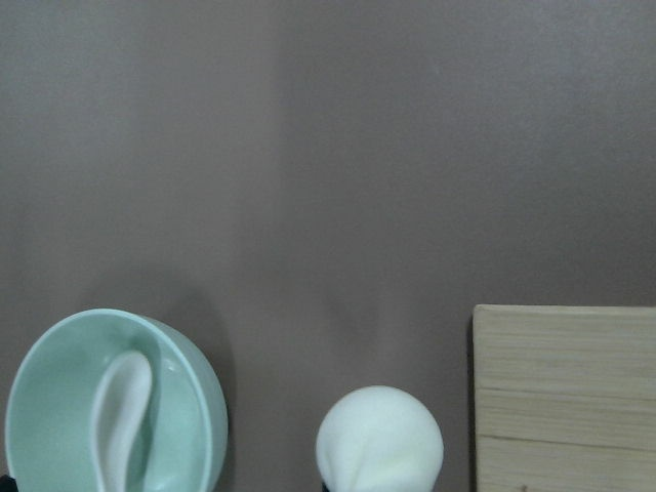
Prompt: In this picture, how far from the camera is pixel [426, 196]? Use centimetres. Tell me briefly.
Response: Looks like 27.3 cm.

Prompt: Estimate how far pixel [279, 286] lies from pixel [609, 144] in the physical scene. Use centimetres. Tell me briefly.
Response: Approximately 20.0 cm.

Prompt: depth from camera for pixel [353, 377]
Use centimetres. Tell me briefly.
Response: The camera is 27.5 cm from pixel [353, 377].

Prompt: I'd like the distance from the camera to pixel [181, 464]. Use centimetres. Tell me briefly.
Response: Approximately 29.5 cm.

